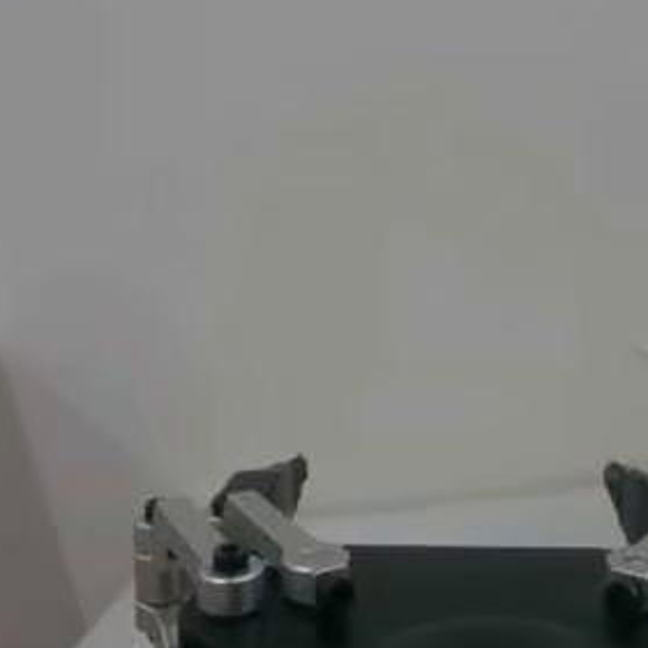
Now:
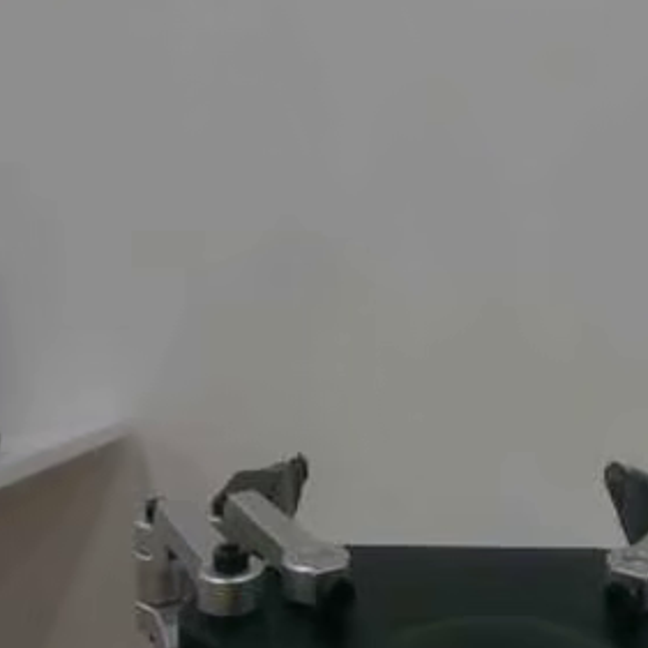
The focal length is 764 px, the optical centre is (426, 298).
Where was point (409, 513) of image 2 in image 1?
[277, 436]
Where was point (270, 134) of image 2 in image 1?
[139, 46]
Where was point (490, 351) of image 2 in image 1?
[360, 278]
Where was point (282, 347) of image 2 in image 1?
[150, 268]
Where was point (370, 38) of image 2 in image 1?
out of view
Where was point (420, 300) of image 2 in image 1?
[292, 225]
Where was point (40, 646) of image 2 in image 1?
out of view
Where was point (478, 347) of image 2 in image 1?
[348, 273]
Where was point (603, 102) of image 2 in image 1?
[479, 32]
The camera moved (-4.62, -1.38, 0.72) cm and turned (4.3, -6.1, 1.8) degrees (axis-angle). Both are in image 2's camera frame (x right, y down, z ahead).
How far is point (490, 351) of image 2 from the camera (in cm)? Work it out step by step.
In image 1: (360, 278)
Lens distortion: small
Corrected for the turn = (360, 278) rotated by (-4.3, 6.1, -1.8) degrees = (442, 336)
Parallax in x = 442 - 490 = -48 px
Pixels from centre = 442 - 426 = 16 px
Depth = (focal length * move right - pixels from centre * move ahead) / parallax = (764 * (-4.62) - 16 * 0.72) / (-48) = (-3529.68 - 11.52) / (-48) = -3541.2 / (-48) = 73.8 cm
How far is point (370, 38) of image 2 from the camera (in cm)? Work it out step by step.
In image 1: out of view, so can't triangulate
Depth by eye: about 73.5 cm
